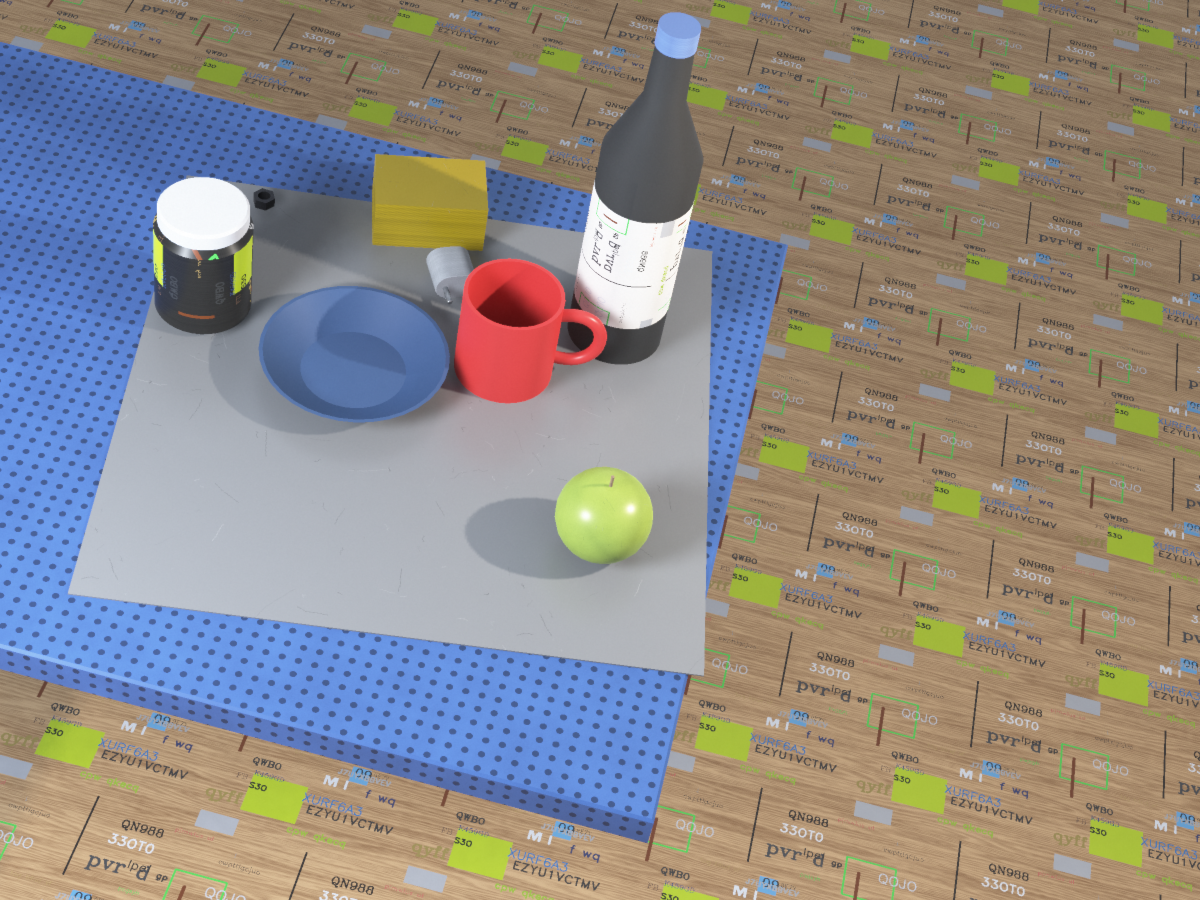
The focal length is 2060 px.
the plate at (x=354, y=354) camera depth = 1.59 meters
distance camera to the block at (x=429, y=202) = 1.66 meters
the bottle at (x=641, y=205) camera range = 1.51 meters
